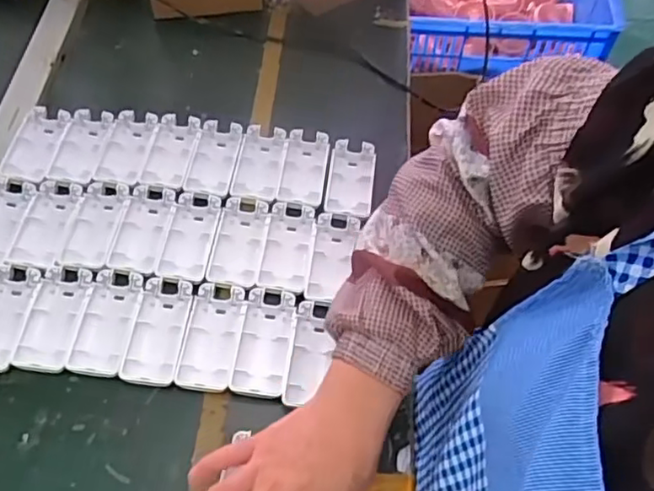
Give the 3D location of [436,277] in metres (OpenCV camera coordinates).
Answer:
(0.073, 0.021, 0.410)

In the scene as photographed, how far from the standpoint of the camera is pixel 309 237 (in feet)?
1.894

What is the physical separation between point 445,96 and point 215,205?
0.436m

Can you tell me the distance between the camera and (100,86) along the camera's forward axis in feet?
2.301

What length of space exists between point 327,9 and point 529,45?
0.705 meters

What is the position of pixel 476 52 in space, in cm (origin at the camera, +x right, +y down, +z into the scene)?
(31.4, -40.6, 128.9)

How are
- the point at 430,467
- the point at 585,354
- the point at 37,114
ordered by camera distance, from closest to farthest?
the point at 585,354 → the point at 430,467 → the point at 37,114

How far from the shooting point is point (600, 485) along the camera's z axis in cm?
25.2

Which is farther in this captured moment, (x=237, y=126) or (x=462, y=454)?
(x=237, y=126)

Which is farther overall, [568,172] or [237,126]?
[237,126]

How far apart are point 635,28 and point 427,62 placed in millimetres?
888

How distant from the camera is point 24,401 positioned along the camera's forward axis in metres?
0.490

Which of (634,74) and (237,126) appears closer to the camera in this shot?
(634,74)

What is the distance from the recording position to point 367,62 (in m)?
0.724

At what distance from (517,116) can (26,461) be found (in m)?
0.436

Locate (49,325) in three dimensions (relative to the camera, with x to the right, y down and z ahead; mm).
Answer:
(-237, 68, 517)

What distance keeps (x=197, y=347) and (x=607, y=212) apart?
337 millimetres

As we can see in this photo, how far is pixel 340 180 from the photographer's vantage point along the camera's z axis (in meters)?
0.611

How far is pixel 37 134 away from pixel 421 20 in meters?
0.818

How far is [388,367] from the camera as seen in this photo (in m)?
0.403

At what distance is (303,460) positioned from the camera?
0.399 meters

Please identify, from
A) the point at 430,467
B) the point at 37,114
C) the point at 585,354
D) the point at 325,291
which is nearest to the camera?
the point at 585,354

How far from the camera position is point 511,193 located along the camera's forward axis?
0.381m
